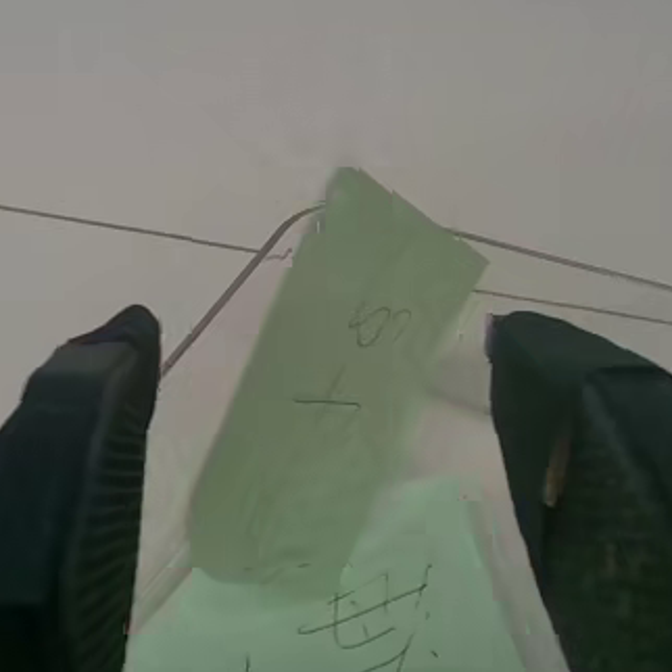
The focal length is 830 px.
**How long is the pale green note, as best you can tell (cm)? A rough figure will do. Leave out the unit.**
8

